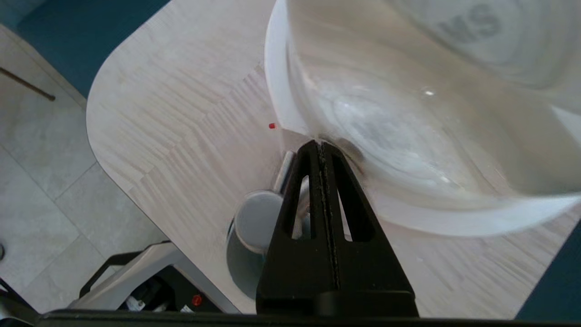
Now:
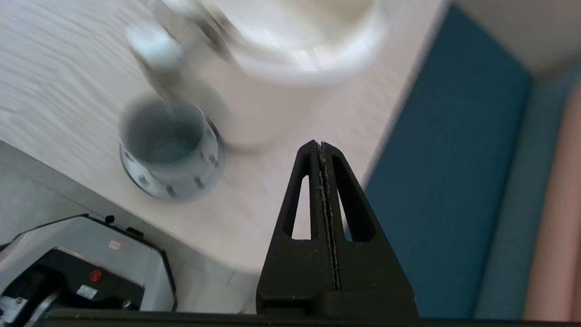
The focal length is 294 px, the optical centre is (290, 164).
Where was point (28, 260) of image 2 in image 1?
[151, 270]
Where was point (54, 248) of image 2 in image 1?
[171, 264]
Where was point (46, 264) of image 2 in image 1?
[163, 277]
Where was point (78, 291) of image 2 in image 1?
[181, 310]
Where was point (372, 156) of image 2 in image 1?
[537, 279]
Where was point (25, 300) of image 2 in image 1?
[144, 304]
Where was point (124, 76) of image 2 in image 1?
[240, 144]
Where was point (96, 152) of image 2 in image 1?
[201, 222]
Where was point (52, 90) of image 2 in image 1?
[177, 154]
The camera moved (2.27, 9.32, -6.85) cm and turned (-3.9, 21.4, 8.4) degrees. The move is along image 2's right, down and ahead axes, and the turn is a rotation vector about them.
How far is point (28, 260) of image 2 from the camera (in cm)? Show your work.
In image 1: (151, 270)
Lens distortion: small
Without the rotation = (151, 270) rotated by (3.9, -21.4, -8.4) degrees = (10, 309)
Shift in y = 309 - 260 = 49 px
Pixels from centre = 309 - 164 = 145 px
Depth = (focal length * move down - pixels from centre * move ahead) / shift = (294 * 9.32 - 145 * (-6.85)) / 49 = (2740.08 - (-993.25)) / 49 = 3733.33 / 49 = 76.2 cm
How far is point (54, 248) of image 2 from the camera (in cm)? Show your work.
In image 1: (171, 264)
Lens distortion: small
Without the rotation = (171, 264) rotated by (3.9, -21.4, -8.4) degrees = (39, 294)
Shift in y = 294 - 248 = 46 px
Pixels from centre = 294 - 164 = 130 px
Depth = (focal length * move down - pixels from centre * move ahead) / shift = (294 * 9.32 - 130 * (-6.85)) / 46 = (2740.08 - (-890.5)) / 46 = 3630.58 / 46 = 78.9 cm
